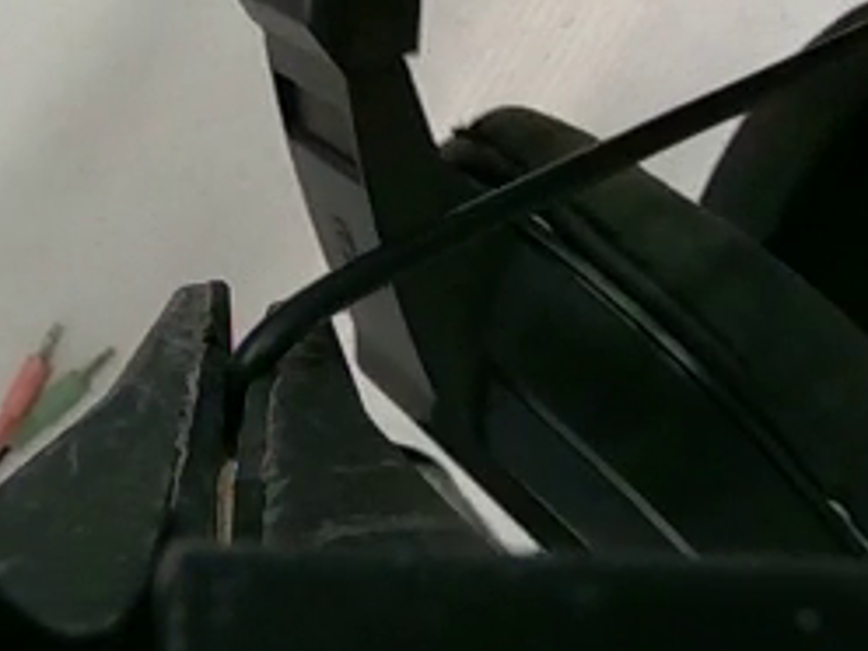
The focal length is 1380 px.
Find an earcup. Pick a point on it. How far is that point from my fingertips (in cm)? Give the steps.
Where the fingertips would meet: pixel (256, 329), depth ≈ 14.9 cm
Earcup: pixel (663, 337), depth ≈ 16.9 cm
Ahead = object depth - fingertip depth = 16.9 - 14.9 = 2.0 cm
Right of the fingertips ≈ 4.9 cm
Down from the fingertips ≈ 0.3 cm
Total distance = √(ahead² + right² + down²) = √(2.0² + 4.9² + 0.3²) = 5.3 cm
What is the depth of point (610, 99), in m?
0.45
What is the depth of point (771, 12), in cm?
44.3
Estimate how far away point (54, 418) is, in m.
0.47
